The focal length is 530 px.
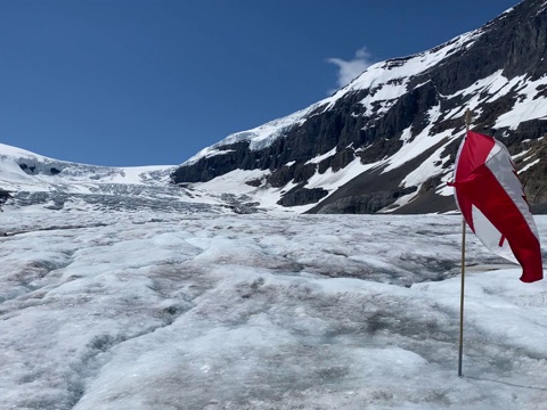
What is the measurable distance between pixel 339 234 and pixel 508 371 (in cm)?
1601

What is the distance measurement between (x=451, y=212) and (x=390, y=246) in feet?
205

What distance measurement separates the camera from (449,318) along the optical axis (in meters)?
9.83

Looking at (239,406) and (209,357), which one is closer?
(239,406)

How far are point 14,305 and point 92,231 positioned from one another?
47.9 ft

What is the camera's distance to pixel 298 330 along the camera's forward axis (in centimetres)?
942

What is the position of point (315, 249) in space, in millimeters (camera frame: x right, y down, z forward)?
(1445, 1559, 18423)

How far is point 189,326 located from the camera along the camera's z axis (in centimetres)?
976

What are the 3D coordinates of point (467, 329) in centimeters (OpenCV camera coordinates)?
(340, 219, 921)

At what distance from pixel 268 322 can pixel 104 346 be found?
2.85 m

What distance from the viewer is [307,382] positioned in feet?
23.3

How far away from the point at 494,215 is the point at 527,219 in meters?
0.40

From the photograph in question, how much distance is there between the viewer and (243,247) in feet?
59.3

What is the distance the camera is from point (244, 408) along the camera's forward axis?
21.0ft

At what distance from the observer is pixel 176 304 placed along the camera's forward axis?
11136mm

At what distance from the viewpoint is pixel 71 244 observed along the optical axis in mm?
20726

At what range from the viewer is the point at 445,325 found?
31.2ft

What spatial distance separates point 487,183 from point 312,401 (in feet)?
11.2

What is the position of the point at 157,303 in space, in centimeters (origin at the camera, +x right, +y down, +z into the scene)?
(-240, 205, 1121)

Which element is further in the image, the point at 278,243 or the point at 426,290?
the point at 278,243

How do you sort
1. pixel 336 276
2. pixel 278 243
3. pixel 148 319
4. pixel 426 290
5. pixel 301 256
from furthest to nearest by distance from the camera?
pixel 278 243, pixel 301 256, pixel 336 276, pixel 426 290, pixel 148 319

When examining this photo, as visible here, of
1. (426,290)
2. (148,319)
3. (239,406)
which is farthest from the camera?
(426,290)

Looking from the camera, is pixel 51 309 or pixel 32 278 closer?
pixel 51 309
